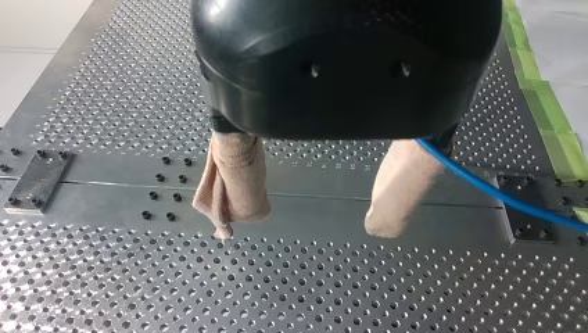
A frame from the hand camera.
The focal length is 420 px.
Identify the one closer to the camera: pixel [513, 111] or pixel [400, 290]. Answer: pixel [400, 290]
Pixel [221, 244] is how far from the camera (meters)? Answer: 0.498 m
How far away from the viewer does pixel [131, 282] sit (meters)? Answer: 0.468 m
From the camera, how far is pixel [86, 247] (meters)? Answer: 0.495 m
What's the camera depth reading for pixel [223, 304] (meters)? Answer: 0.453 m
Based on this photo, what's the distance between pixel [513, 111] and pixel [131, 282] (meters)? Answer: 0.587 m
